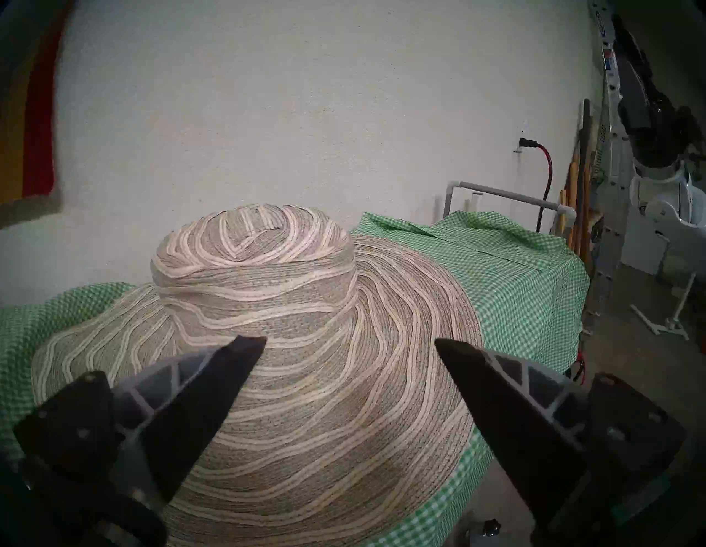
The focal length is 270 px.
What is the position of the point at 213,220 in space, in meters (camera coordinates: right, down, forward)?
(-0.119, -0.045, 0.224)

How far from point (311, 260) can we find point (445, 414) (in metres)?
0.137

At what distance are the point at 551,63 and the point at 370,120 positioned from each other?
39.44 inches

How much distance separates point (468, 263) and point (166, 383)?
0.336 m

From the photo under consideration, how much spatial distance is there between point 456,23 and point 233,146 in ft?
1.856

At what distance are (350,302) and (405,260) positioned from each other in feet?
0.407

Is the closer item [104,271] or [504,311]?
[504,311]

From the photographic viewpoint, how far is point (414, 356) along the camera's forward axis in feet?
0.666

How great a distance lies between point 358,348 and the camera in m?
0.214

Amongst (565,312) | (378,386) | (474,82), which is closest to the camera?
(378,386)

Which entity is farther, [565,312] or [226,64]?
[565,312]

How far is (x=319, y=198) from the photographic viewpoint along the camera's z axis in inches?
18.11

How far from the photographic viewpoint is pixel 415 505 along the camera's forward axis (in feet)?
0.394

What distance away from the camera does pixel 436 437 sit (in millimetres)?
155

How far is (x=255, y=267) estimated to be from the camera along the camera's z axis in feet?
0.548

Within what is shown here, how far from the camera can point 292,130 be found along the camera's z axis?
0.391 metres

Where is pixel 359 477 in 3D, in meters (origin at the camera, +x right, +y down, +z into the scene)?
(0.005, 0.111, 0.133)

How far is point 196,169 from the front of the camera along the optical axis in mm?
333

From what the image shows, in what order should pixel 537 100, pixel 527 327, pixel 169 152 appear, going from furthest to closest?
pixel 537 100
pixel 169 152
pixel 527 327

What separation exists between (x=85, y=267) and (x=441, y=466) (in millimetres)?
429

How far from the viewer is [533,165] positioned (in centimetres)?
96.2

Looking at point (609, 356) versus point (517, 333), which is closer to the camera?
point (517, 333)

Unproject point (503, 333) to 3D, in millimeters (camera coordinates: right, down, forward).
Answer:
(153, 62, 258)
